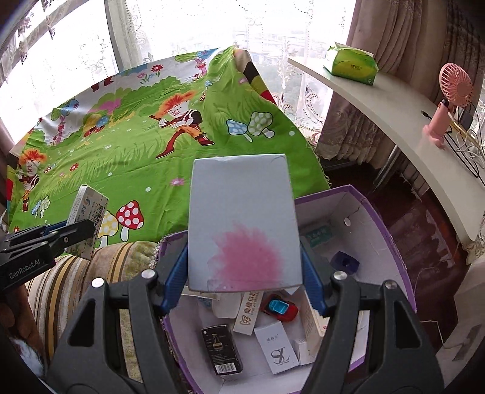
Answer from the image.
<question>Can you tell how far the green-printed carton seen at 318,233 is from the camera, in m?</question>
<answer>0.330 m</answer>
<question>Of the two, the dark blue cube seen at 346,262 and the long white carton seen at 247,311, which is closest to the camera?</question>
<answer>The long white carton</answer>
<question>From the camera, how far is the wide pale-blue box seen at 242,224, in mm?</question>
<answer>107 mm</answer>
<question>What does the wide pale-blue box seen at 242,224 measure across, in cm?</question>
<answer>6.5 cm</answer>
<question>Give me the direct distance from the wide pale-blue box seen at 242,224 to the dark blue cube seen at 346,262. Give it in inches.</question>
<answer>10.9 in</answer>
